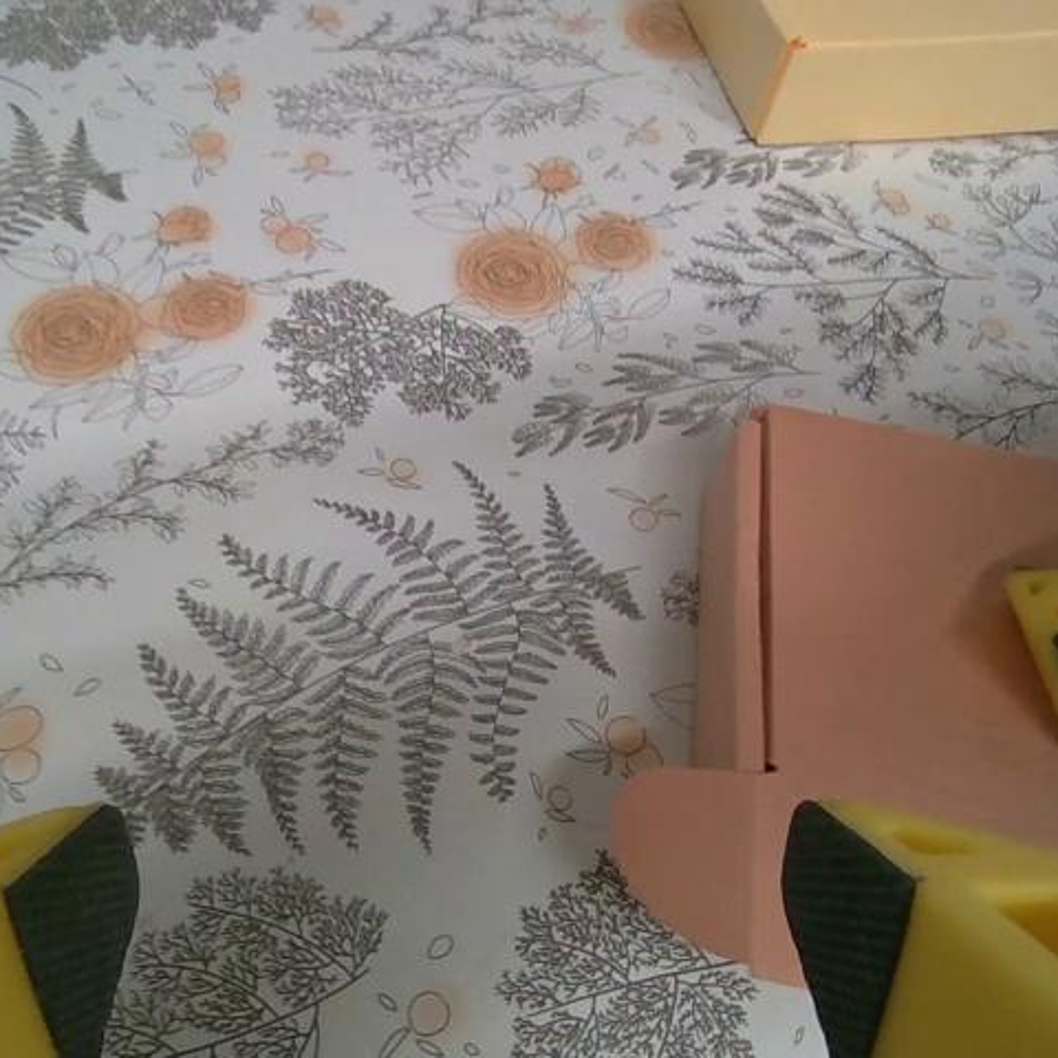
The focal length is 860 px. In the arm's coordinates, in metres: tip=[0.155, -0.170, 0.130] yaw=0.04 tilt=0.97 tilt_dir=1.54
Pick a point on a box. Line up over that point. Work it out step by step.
Box: at (814, 71)
Spot straight below the gripper: (404, 936)
Gap right in the picture ≈ 0.148 m
Gap up in the picture ≈ 0.290 m
Picture right, in the arm's axes = (cos(yaw), sin(yaw)) = (cos(0.04), sin(0.04)) = (0.999, 0.040)
Picture up, in the arm's axes = (-sin(yaw), cos(yaw)) = (-0.040, 0.999)
Move = gap right * picture right + gap up * picture up = 0.148 * (0.999, 0.040) + 0.290 * (-0.040, 0.999) = (0.136, 0.296) m
Target = tip + move = (0.155, -0.170) + (0.136, 0.296) = (0.291, 0.126) m
Length of the move = sqrt(0.136^2 + 0.296^2) = 0.326 m
Lined up before the move (within 0.02 m)? 0.326 >= 0.02, so no
